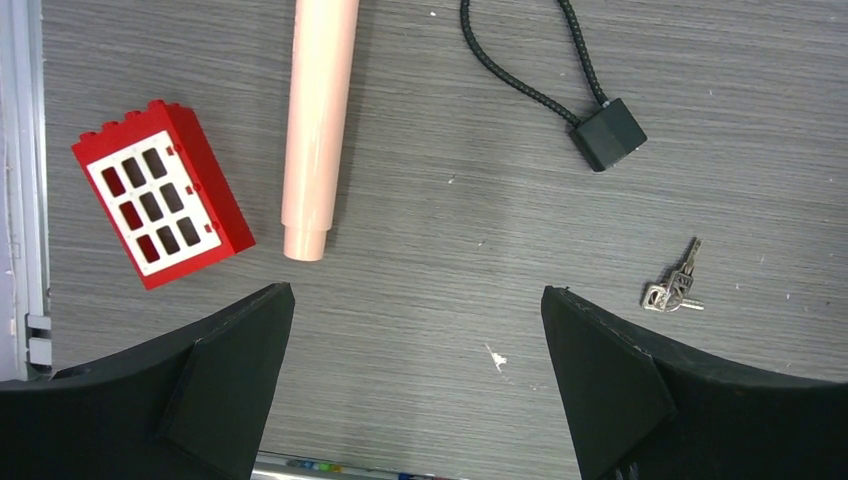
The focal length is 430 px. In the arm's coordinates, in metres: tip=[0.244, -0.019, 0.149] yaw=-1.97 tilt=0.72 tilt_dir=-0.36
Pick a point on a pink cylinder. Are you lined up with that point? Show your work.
Pink cylinder: pixel (318, 121)
Where the gripper would land if lowered vertically: (425, 237)
Error right in the picture ≈ -0.060 m
Error up in the picture ≈ 0.071 m
Picture right, in the arm's axes = (cos(yaw), sin(yaw)) = (cos(-1.97), sin(-1.97)) = (-0.389, -0.921)
Picture up, in the arm's axes = (-sin(yaw), cos(yaw)) = (0.921, -0.389)
Move = error right × picture right + error up × picture up = -0.060 × (-0.389, -0.921) + 0.071 × (0.921, -0.389) = (0.089, 0.028) m
New position = tip + move = (0.244, -0.019) + (0.089, 0.028) = (0.333, 0.009) m
Distance to move = √(0.089² + 0.028²) = 0.093 m
Lined up (within 0.02 m)? 0.093 ≥ 0.02, so no
